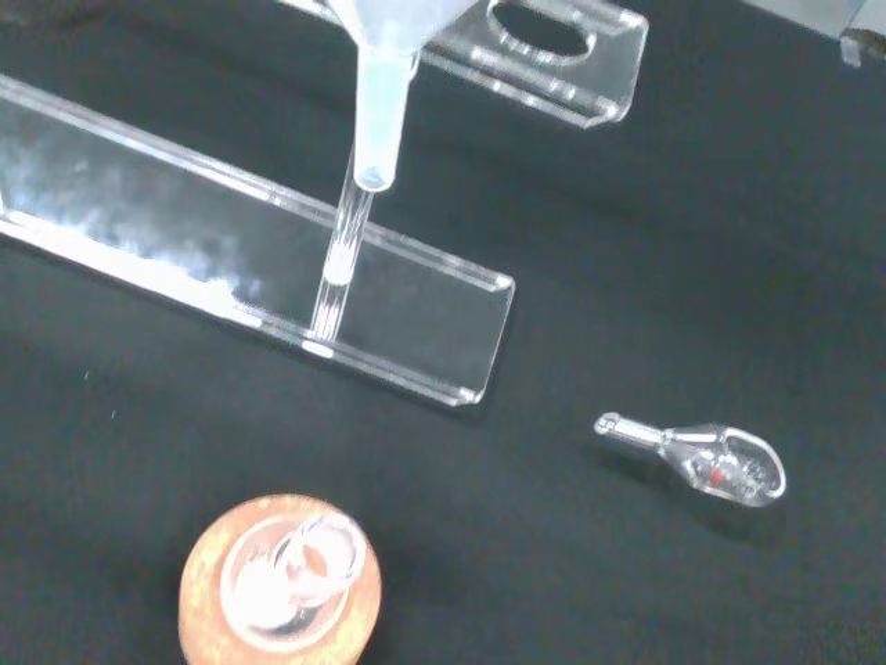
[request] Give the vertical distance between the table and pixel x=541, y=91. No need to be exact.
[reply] It's 18 centimeters up.
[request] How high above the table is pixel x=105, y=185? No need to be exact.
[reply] It's 0 centimeters up.
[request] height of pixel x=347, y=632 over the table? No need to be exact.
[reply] It's 2 centimeters up.
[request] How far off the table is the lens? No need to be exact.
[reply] It's 36 centimeters up.
